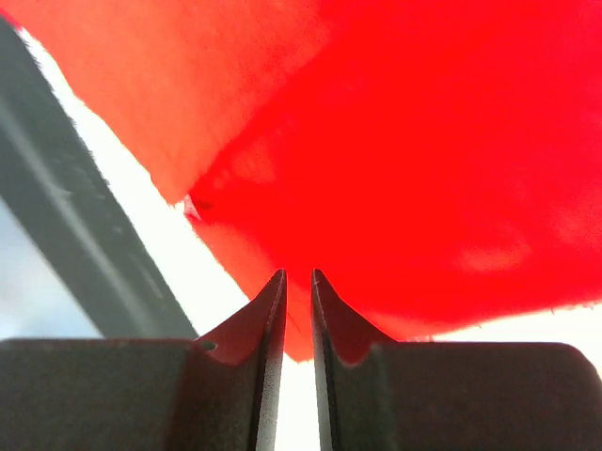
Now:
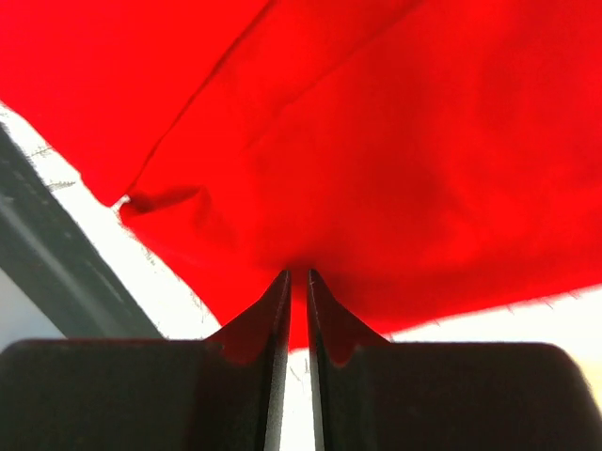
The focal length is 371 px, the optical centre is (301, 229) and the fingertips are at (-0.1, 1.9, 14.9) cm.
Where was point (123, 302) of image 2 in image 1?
[162, 297]
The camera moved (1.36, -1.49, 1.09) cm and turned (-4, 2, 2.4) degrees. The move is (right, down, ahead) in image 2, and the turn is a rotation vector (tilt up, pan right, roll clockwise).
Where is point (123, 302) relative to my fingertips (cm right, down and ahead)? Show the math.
Match in image 1: (162, 297)
Lens distortion: small
Corrected for the turn = (162, 297) rotated by (4, -2, -2.4) degrees = (151, 277)
Shift in x = 151 - 123 = 28 px
Pixels from centre = 151 - 301 = -150 px
Depth = (focal length * move right - pixels from centre * move ahead) / shift = (371 * 1.36 - (-150) * 1.09) / 28 = (504.56 - (-163.5)) / 28 = 668.06 / 28 = 23.9 cm
Right of the camera = (x - centre x) * depth / focal length = (123 - 301) * 23.9 / 371 = -11.5 cm
Down from the camera = (y - centre y) * depth / focal length = (302 - 229) * 23.9 / 371 = 4.7 cm
Offset = (right, down, depth) - fingertips = (-11.5, 4.7, 23.9) - (-0.1, 1.9, 14.9) = (-11.4, 2.8, 9.0) cm
Is that point where the fingertips would close? no
